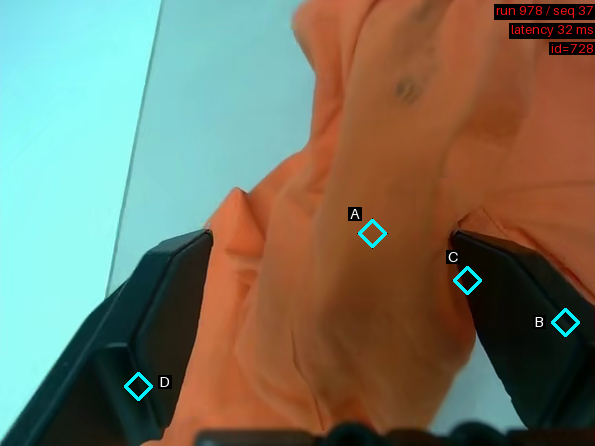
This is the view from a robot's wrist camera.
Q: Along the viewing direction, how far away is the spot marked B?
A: That's 64 millimeters.
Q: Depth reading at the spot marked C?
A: About 93 millimeters.
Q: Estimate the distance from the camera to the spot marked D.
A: Roughly 64 millimeters from the viewpoint.
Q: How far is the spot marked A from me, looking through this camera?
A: Its depth is about 90 millimeters.
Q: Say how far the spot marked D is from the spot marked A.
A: Around 60 millimeters.
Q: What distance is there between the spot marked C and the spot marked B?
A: About 30 millimeters, straight-line.
